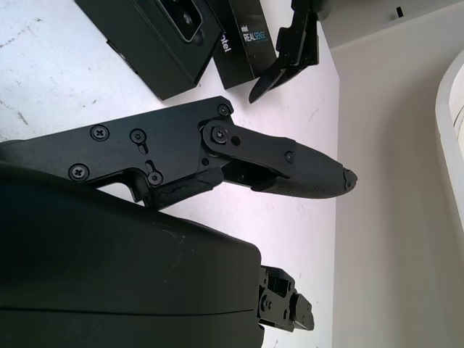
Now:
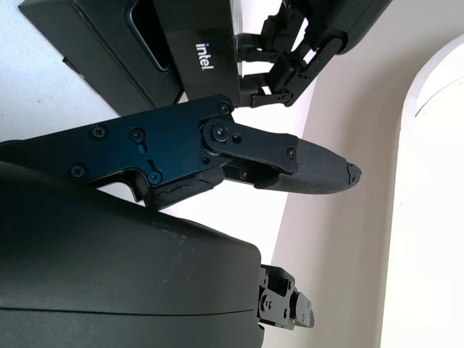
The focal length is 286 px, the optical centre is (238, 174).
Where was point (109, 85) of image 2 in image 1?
[143, 59]
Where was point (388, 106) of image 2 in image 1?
[420, 122]
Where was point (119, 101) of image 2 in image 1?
[153, 79]
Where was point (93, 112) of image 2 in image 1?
[131, 90]
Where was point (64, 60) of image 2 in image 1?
[107, 42]
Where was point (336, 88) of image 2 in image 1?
[363, 119]
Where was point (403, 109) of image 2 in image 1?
[436, 114]
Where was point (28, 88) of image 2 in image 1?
[79, 57]
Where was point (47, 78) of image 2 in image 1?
[93, 53]
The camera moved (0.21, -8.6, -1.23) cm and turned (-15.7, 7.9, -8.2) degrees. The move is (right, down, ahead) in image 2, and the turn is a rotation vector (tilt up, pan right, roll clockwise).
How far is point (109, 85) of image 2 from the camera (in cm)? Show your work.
Match in image 1: (143, 59)
Lens distortion: small
With the camera's turn undone = (143, 59) rotated by (15.7, -7.9, 8.2) degrees = (103, -78)
Disparity in y = -78 - 85 = -163 px
Pixels from centre = -78 - 174 = -252 px
Depth = (focal length × move down - pixels from centre × move ahead) / disparity = (286 × (-8.6) - (-252) × (-1.23)) / (-163) = (-2459.6 - 309.96) / (-163) = -2769.56 / (-163) = 17.0 cm
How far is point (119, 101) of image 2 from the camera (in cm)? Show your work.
Match in image 1: (153, 79)
Lens distortion: small
With the camera's turn undone = (153, 79) rotated by (15.7, -7.9, 8.2) degrees = (115, -46)
Disparity in y = -46 - 101 = -147 px
Pixels from centre = -46 - 174 = -220 px
Depth = (focal length × move down - pixels from centre × move ahead) / disparity = (286 × (-8.6) - (-220) × (-1.23)) / (-147) = (-2459.6 - 270.6) / (-147) = -2730.2 / (-147) = 18.6 cm
